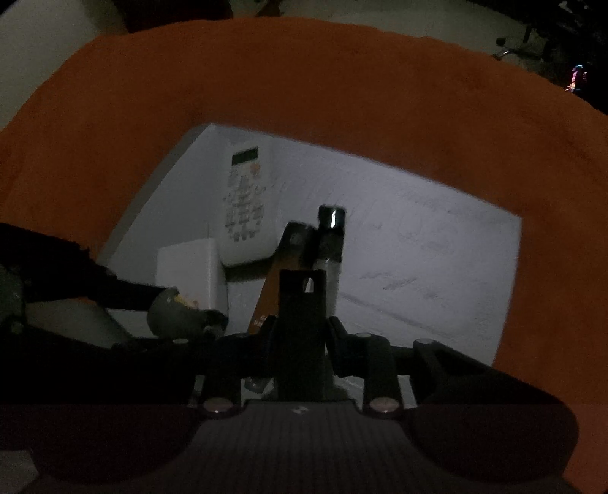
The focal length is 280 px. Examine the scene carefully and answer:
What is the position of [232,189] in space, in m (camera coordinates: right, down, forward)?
(-0.066, -0.068, 0.243)

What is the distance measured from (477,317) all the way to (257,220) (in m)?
0.19

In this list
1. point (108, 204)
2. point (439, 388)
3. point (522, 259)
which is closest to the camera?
point (439, 388)

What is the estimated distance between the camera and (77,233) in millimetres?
274

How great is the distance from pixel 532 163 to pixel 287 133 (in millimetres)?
271

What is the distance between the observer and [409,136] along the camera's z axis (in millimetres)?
250

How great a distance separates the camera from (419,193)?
22.1 cm

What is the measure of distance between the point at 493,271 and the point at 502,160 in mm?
131

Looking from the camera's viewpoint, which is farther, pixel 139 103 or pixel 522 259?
pixel 139 103

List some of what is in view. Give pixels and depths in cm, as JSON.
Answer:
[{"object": "board", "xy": [436, 247], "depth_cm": 20.4}]

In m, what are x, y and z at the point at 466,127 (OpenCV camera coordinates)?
(0.173, -0.149, 0.247)

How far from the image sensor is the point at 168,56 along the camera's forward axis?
389 mm

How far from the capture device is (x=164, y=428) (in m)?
0.05

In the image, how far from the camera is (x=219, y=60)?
13.66 inches

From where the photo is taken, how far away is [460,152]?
23.7cm

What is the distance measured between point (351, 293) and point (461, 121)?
0.23 meters

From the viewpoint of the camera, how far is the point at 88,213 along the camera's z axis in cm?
28.2

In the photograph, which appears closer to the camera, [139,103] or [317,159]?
[317,159]
